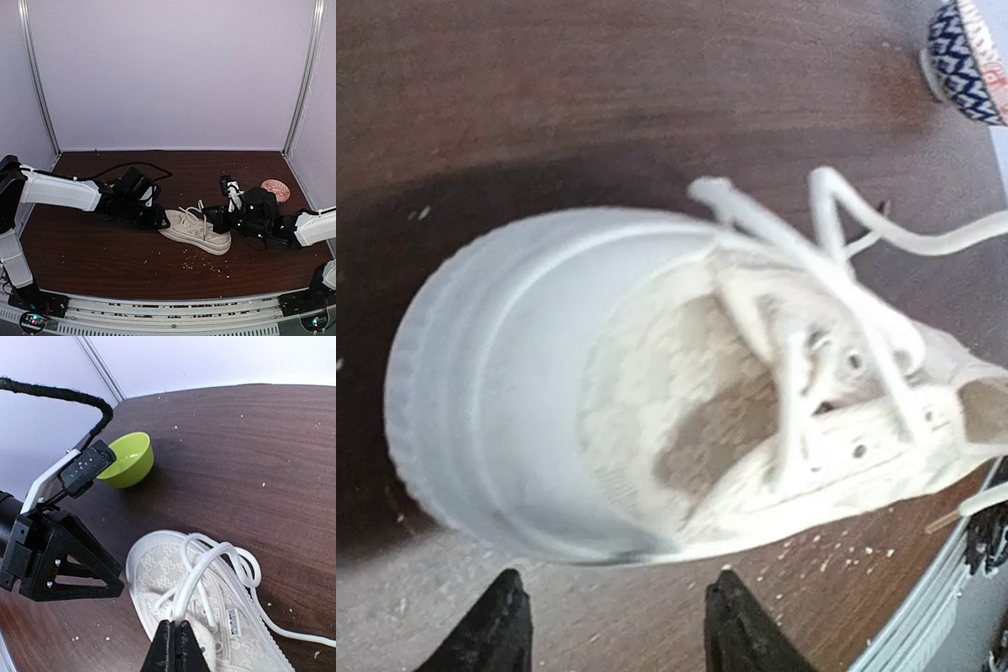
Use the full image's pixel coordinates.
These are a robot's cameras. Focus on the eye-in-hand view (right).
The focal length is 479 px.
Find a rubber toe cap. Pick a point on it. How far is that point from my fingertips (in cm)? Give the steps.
Where the fingertips would meet: pixel (618, 593), depth ≈ 9.3 cm
Rubber toe cap: pixel (502, 401), depth ≈ 8.3 cm
Forward = object depth − fingertip depth = 8.3 − 9.3 = -1.0 cm
Right of the fingertips ≈ -2.1 cm
Down from the fingertips ≈ -4.3 cm
Distance = √(forward² + right² + down²) = √((-1.0)² + (-2.1)² + (-4.3)²) = 4.9 cm
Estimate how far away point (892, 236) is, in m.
0.240
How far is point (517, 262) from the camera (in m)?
0.091
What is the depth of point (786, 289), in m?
0.117
